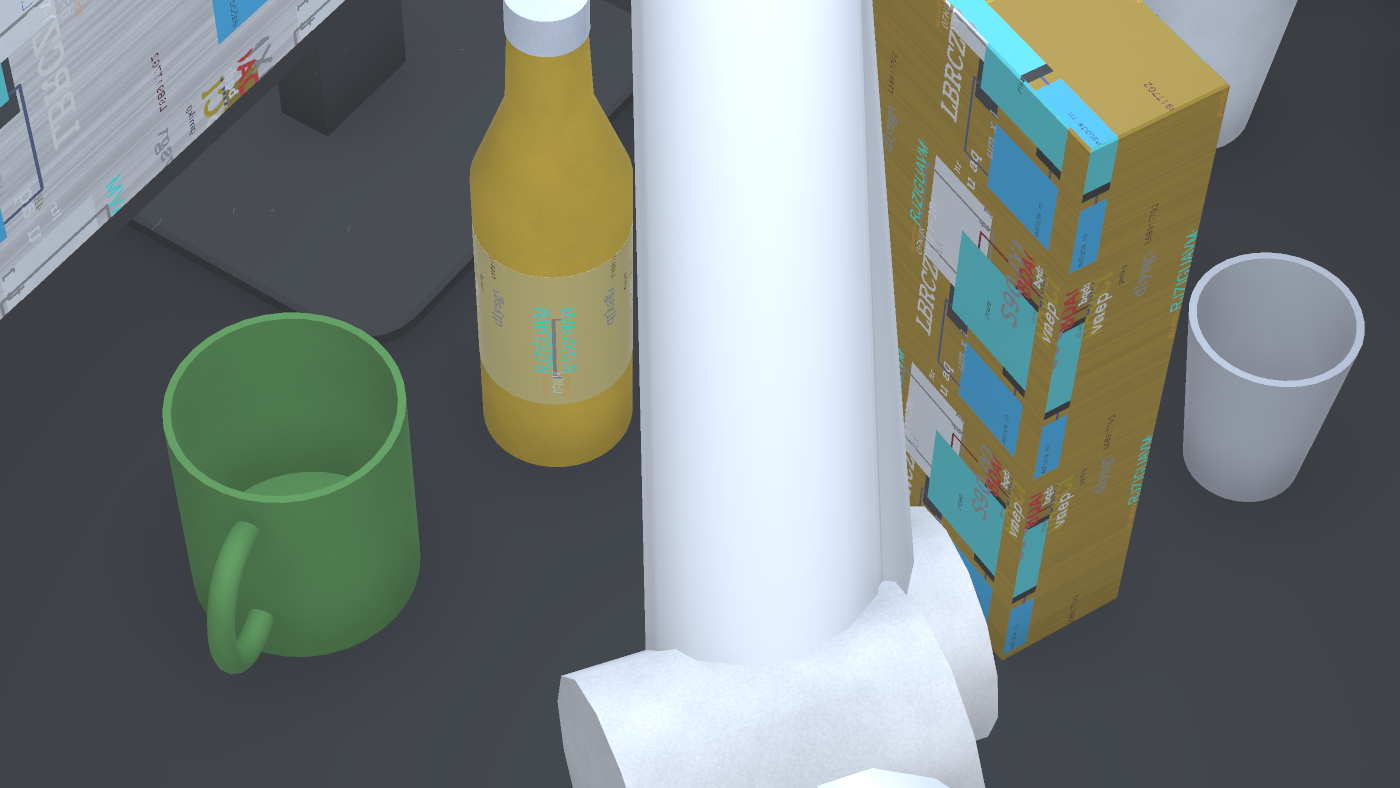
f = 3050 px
> What's the depth of the mug at pixel (285, 440) in this frame?
Approximately 118.1 centimeters
> Depth to the cup at pixel (1267, 339), please.
Approximately 119.8 centimeters
> From where this photo was taken, how far away is the point at (624, 133)?
Approximately 132.1 centimeters
> Determine whether the box at pixel (1038, 277) or the point at (1301, 681) is closer to the camera.
The box at pixel (1038, 277)
> I'd like the distance from the camera to the point at (1193, 710).
Approximately 114.2 centimeters
